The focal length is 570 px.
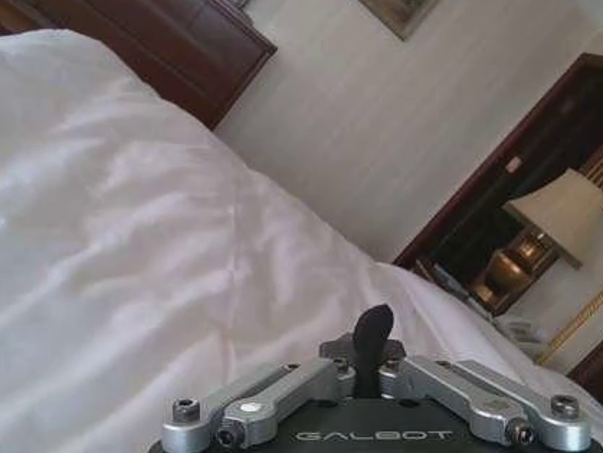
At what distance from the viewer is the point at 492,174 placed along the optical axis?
359.8 centimetres

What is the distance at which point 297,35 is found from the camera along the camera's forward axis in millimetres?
3244

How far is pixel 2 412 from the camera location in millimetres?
379

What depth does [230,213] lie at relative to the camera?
1010mm

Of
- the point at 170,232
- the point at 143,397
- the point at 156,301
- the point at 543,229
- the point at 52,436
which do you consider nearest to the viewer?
the point at 52,436

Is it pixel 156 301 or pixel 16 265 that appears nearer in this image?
pixel 16 265

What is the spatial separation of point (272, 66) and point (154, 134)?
233.3cm

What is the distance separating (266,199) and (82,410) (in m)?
0.914

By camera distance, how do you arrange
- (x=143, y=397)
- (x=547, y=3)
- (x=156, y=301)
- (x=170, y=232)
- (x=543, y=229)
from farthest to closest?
1. (x=547, y=3)
2. (x=543, y=229)
3. (x=170, y=232)
4. (x=156, y=301)
5. (x=143, y=397)

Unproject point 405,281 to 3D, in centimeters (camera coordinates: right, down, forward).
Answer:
(30.2, 15.9, 164.3)

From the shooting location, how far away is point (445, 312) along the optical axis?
1.505m

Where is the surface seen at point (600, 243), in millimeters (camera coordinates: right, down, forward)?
(1349, 78, 2494)

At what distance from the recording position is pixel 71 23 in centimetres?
264.0

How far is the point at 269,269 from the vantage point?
94.2 centimetres

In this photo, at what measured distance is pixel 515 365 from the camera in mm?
1378

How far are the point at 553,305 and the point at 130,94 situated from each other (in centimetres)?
209.5

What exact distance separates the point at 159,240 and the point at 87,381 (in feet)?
0.995

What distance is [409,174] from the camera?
11.985 feet

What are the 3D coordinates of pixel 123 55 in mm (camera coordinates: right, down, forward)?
(-848, -816, 2727)

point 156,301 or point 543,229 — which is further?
point 543,229

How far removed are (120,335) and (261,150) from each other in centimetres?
300.4

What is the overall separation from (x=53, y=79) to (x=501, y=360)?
43.42 inches

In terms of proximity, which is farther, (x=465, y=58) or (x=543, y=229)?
(x=465, y=58)
